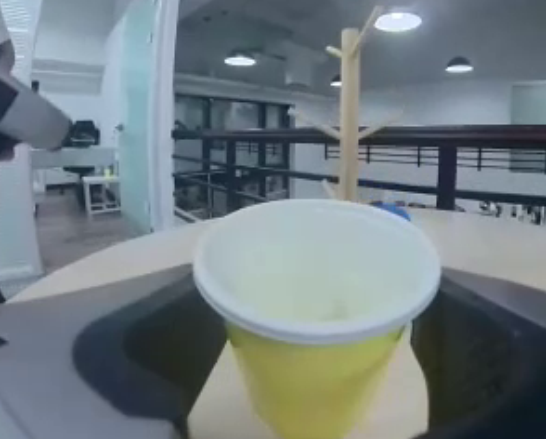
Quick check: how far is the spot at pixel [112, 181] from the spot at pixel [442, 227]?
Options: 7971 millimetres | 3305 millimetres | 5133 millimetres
3305 millimetres
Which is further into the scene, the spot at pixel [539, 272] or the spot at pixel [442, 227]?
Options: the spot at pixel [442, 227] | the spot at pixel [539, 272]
the spot at pixel [442, 227]
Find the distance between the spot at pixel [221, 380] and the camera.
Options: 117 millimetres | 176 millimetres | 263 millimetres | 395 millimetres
263 millimetres
